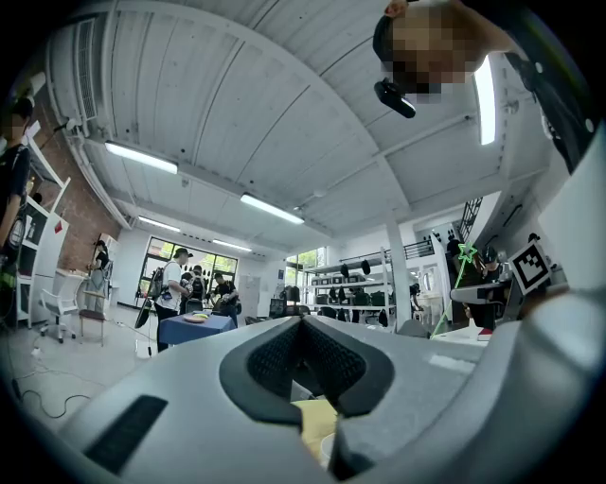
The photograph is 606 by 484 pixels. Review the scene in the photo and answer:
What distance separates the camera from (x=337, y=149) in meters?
1.630

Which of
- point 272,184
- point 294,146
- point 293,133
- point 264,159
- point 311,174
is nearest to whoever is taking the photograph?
point 293,133

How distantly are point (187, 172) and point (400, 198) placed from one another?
3.465 meters

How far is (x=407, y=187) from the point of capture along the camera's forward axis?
2108mm

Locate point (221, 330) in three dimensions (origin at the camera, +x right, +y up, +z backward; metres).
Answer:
(-0.850, -0.899, -1.216)

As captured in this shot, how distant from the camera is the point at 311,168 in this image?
196.3 cm

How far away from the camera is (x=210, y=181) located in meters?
1.933

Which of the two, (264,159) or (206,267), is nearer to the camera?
(264,159)

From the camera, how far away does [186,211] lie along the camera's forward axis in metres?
3.000

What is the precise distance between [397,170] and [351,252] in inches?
262.76

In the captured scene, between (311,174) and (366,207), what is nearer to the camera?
(311,174)

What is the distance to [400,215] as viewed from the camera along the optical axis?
2.644 metres

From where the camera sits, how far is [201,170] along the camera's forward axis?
185.3 cm

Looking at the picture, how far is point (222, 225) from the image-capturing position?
3714 mm

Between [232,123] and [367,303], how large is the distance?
11.668 ft

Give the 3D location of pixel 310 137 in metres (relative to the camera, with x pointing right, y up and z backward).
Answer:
(0.075, 1.282, -1.495)

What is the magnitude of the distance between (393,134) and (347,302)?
301.2 centimetres

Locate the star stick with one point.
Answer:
(465,254)
